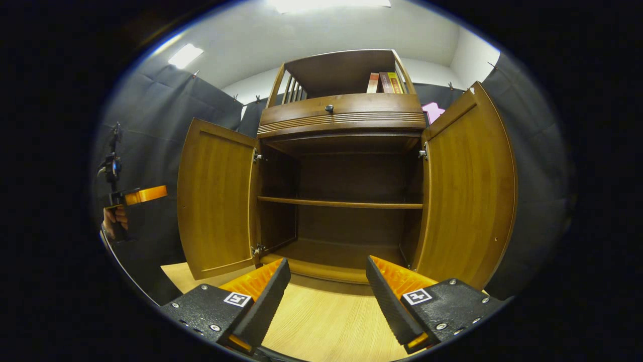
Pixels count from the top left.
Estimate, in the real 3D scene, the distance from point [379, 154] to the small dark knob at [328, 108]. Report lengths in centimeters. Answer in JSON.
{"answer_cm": 40.0}
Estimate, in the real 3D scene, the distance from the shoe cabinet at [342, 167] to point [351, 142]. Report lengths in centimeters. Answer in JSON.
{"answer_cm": 27.3}
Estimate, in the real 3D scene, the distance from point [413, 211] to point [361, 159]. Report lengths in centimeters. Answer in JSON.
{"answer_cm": 40.4}
